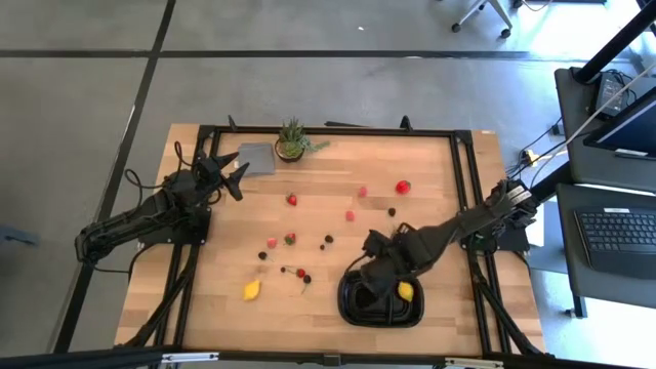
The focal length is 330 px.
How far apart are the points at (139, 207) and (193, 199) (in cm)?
13.7
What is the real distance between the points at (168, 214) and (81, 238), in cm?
25.9
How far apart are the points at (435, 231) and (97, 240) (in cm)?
82.8
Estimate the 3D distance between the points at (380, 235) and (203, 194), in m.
0.49
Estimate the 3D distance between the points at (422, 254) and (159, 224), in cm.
71.9
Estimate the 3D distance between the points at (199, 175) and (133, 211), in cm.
18.8
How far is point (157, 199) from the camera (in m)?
0.86
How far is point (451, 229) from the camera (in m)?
0.62
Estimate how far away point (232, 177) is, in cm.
90.7
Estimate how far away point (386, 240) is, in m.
0.76
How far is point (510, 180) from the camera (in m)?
0.68
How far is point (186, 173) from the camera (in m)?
0.81
